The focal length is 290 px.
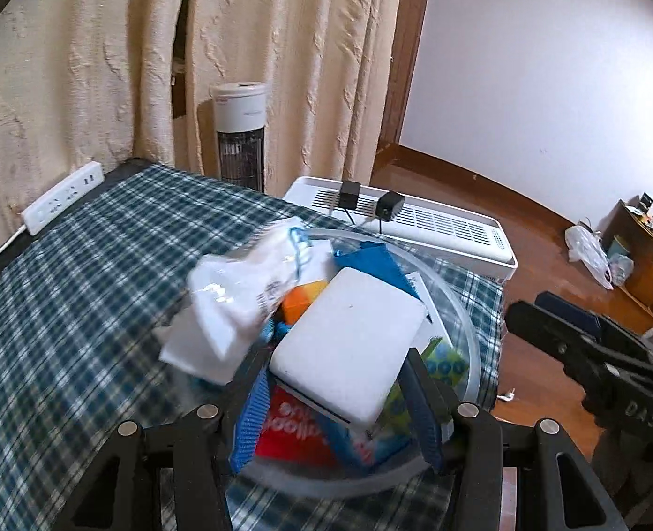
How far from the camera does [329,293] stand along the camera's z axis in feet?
0.396

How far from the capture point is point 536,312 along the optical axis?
4.53 inches

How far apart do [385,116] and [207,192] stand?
190.2cm

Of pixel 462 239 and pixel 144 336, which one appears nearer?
pixel 144 336

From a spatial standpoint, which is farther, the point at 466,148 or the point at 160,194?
the point at 466,148

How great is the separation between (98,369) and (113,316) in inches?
2.21

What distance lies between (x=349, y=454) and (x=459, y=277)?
22.1cm

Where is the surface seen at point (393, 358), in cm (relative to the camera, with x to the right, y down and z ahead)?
(2.5, 3.5, 10.2)

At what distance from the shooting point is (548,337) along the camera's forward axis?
0.347 feet

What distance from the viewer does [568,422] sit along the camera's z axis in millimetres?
798

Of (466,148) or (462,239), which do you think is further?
(466,148)

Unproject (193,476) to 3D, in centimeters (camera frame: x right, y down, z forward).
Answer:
(-3.1, 4.8, 4.8)

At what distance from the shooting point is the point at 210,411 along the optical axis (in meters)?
0.076

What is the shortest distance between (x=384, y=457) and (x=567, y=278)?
221.9cm

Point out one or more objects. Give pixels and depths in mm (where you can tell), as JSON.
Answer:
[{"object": "clear bowl", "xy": [471, 339]}, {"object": "white block", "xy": [352, 348], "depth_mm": 104}, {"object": "checked cloth", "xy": [80, 301]}, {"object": "crumpled white bag", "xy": [230, 297], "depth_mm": 141}]

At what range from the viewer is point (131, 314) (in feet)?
0.732

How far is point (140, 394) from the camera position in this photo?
172 mm

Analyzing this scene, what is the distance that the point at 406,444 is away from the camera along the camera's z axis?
14.4 cm
